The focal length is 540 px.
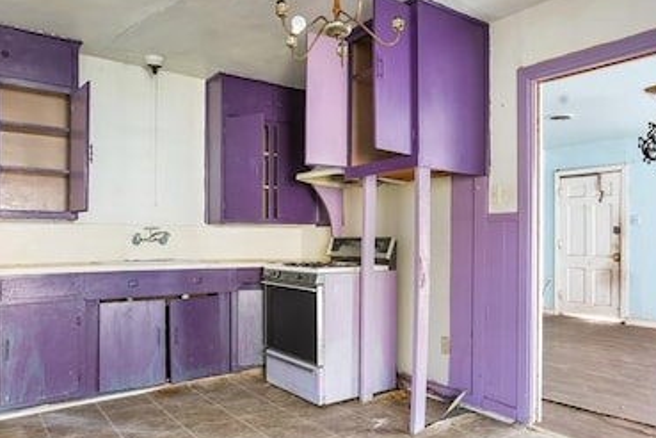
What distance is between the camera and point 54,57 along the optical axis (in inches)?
156

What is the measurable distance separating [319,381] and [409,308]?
84cm

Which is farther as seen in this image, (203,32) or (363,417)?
(203,32)

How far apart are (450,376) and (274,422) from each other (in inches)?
45.7

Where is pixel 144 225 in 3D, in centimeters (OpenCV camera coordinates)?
(-144, 6, 455)

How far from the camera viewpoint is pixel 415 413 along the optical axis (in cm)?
289

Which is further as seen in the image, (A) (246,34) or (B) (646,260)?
(B) (646,260)

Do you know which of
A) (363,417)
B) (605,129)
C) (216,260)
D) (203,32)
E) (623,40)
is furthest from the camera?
(605,129)

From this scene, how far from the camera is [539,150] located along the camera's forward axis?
3.09 meters

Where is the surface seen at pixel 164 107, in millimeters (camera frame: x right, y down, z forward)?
(-1311, -901, 4683)

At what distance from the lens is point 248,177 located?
4.68 m

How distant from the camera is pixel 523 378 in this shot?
296 centimetres

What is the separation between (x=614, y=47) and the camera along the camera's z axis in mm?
2612

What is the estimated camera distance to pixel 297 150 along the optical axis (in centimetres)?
490

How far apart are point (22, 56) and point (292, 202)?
7.03 ft

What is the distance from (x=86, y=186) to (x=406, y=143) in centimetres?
231

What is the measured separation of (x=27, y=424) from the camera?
131 inches

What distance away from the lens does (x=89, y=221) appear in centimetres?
436

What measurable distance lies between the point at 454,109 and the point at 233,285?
2.20 m

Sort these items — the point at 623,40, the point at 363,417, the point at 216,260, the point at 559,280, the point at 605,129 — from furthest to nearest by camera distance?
the point at 559,280, the point at 605,129, the point at 216,260, the point at 363,417, the point at 623,40

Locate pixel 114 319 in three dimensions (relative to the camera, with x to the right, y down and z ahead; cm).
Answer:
(-142, 69, 383)

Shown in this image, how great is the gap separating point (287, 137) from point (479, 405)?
279cm

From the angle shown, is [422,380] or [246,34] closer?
[422,380]
